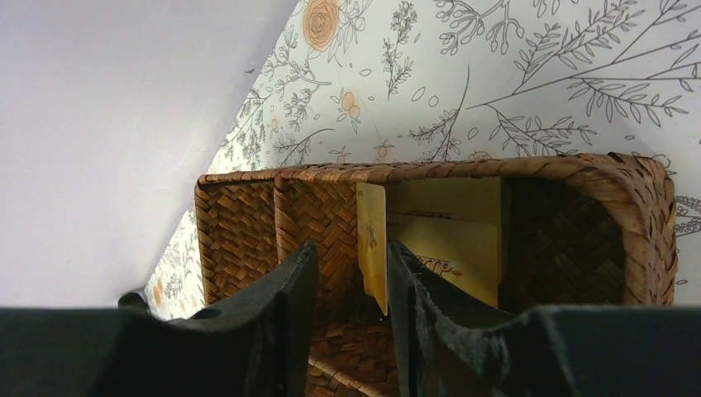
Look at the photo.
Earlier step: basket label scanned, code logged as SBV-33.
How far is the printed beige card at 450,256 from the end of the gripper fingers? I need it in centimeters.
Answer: ~5.1 centimetres
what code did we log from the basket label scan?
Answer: SBV-33
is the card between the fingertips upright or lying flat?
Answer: upright, on edge
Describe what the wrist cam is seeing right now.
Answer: A dark two-finger gripper is reaching into a woven brown basket with divided compartments, with a yellowish card between its fingertips. More yellowish card-like items sit in the basket just behind it. The basket rests on a white surface printed with leafy branches and orange flowers, and a plain pale area fills the upper left.
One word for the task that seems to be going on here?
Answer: sorting
